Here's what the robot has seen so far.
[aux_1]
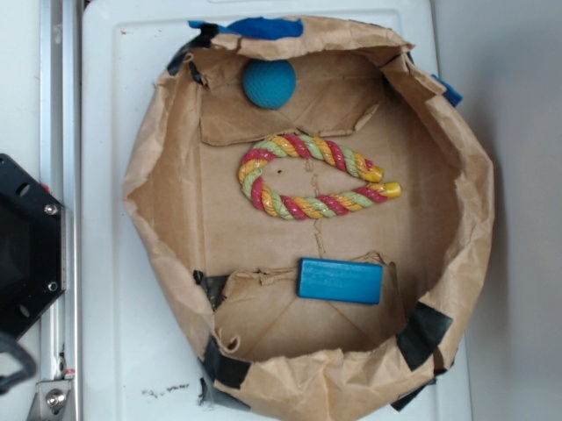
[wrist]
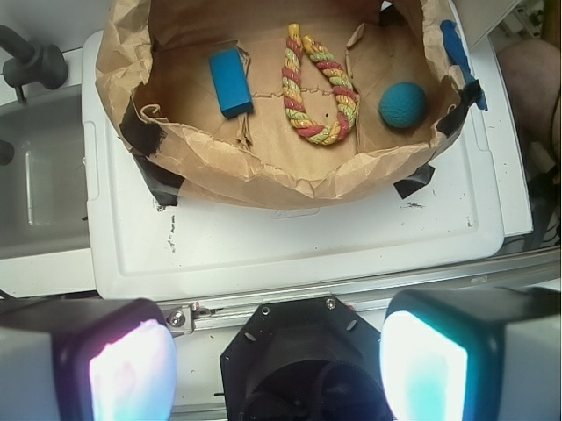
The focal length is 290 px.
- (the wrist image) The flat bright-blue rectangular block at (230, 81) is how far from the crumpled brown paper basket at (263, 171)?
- roughly 15.3 cm
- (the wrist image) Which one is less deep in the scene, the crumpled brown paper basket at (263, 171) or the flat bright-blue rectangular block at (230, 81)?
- Should be the crumpled brown paper basket.
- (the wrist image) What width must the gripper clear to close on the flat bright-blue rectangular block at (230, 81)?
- Just about 3.0 cm.
